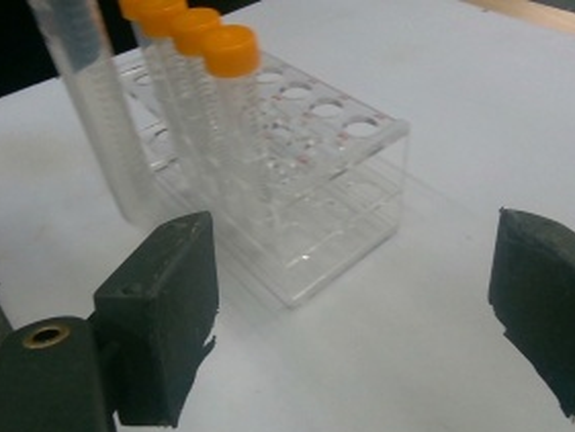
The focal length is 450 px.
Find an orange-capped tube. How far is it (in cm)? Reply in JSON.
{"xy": [232, 52], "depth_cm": 15.7}
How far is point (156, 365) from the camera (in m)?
0.071
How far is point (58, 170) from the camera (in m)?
0.310
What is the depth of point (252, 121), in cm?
18.2
